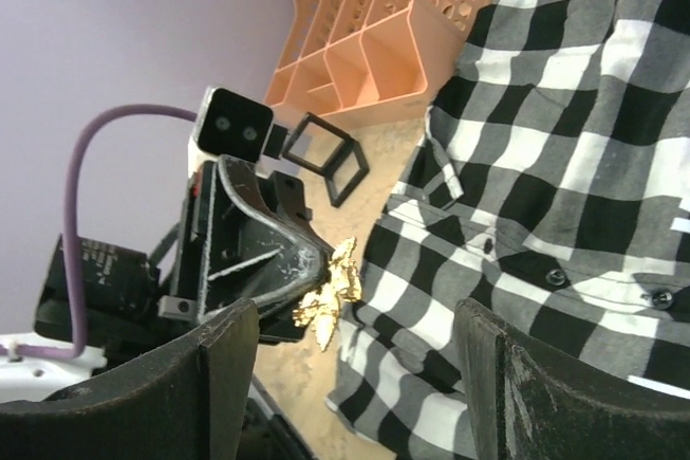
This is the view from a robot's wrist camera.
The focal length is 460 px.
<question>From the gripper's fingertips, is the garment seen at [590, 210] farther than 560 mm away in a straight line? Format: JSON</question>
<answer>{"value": false}</answer>
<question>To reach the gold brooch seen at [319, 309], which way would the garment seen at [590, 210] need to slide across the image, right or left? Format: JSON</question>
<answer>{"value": "left"}</answer>
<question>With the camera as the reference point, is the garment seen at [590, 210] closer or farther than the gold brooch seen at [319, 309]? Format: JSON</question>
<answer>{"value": "farther"}</answer>
